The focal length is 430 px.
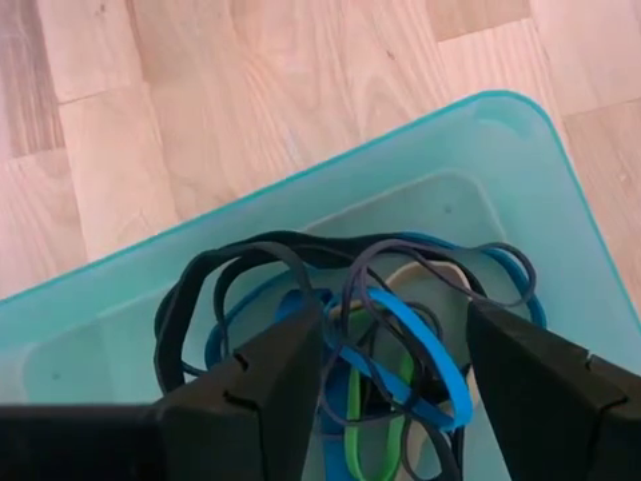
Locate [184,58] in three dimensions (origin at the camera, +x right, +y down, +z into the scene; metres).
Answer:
(-0.066, -0.089, 0.218)

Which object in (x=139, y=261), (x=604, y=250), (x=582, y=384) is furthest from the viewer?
(x=139, y=261)

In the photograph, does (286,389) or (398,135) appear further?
(398,135)

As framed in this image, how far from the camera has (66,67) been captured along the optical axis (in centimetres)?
22.5

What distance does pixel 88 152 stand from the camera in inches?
8.67

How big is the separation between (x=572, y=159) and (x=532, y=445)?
0.530 feet

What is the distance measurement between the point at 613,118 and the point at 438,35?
91 millimetres

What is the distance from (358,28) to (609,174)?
13.7 centimetres

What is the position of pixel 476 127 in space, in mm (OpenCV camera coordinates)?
(73, -53, 199)

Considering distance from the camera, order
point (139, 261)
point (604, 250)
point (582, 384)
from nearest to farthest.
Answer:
point (582, 384), point (604, 250), point (139, 261)

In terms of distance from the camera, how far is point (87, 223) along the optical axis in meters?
0.217

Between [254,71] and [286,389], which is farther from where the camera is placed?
[254,71]

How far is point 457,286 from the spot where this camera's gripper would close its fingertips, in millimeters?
79

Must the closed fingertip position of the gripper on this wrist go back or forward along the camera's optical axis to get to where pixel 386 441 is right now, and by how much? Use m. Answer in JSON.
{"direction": "forward", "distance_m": 0.074}

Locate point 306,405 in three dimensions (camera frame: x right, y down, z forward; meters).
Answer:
(-0.003, 0.033, 0.087)

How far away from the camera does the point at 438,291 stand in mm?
192

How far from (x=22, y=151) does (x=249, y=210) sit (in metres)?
0.117

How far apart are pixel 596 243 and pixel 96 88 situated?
0.819ft

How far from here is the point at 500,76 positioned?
200mm

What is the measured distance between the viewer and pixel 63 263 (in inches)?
8.56

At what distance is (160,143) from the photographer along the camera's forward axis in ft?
0.710

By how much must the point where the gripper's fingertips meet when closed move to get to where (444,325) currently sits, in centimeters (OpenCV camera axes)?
(3.6, 1.9, 8.3)

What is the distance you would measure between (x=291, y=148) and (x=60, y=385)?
0.156 meters

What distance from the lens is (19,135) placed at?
8.86 inches

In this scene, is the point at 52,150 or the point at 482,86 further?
the point at 52,150

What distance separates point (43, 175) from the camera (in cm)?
22.2

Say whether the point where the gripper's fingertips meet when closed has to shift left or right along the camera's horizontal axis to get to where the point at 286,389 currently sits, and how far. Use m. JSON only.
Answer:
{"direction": "left", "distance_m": 0.025}
